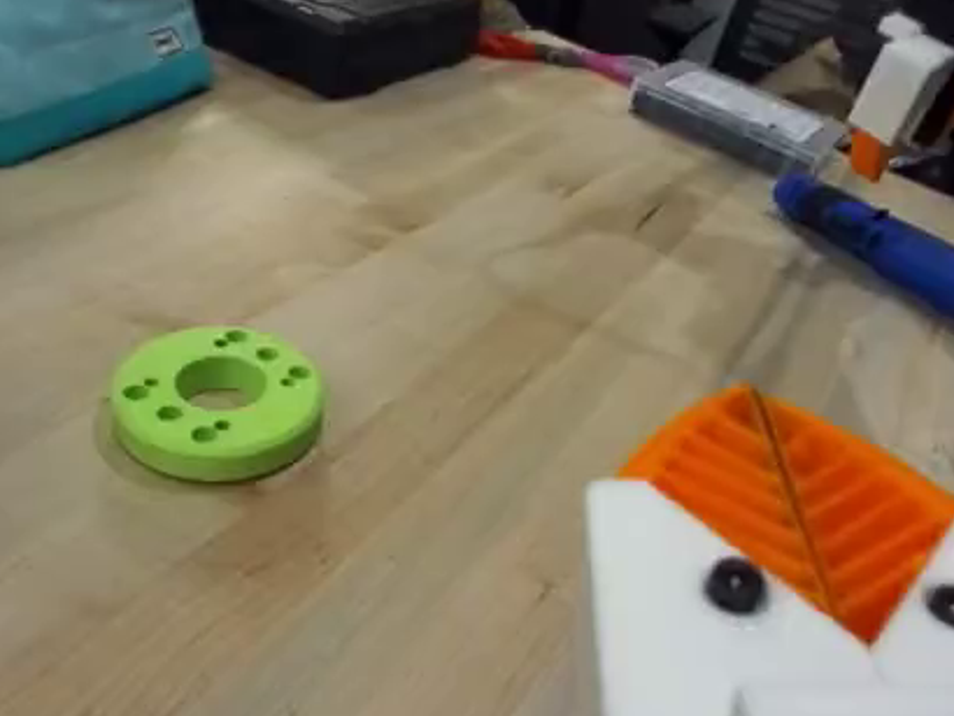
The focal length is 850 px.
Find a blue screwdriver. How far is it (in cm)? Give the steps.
Position in the image: (913, 259)
Endpoints: (889, 279), (914, 229)
Apparent size = sqrt((914 - 889)^2 + (279 - 229)^2) = 56 px
Real size: about 4.2 cm
Depth = focal length * real size / apparent size = 850 * 4.2 / 56 = 63.8 cm
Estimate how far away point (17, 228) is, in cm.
46.2
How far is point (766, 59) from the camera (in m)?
1.831
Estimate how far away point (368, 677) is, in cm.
30.4
